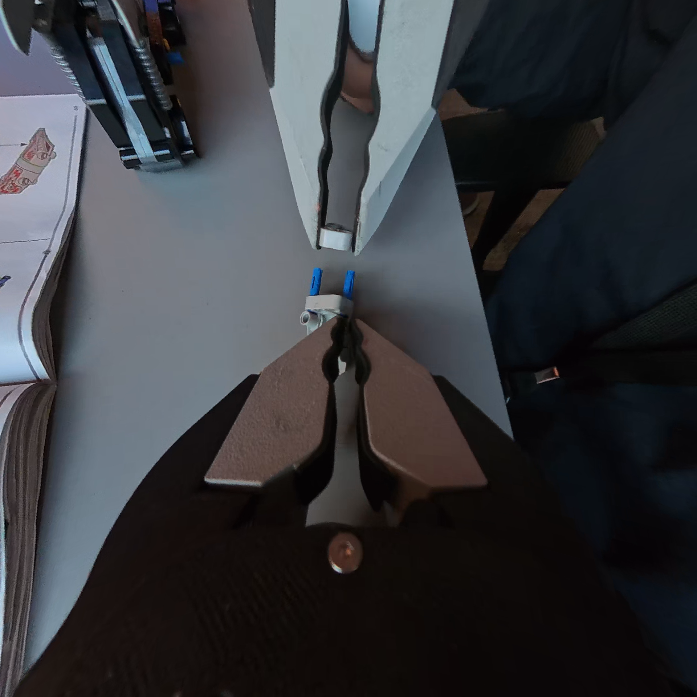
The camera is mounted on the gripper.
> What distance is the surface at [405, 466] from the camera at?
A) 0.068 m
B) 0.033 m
A) 0.068 m
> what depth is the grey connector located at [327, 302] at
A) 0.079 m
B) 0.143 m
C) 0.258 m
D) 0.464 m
B) 0.143 m
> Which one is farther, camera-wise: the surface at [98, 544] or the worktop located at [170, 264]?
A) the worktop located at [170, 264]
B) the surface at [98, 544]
A) the worktop located at [170, 264]
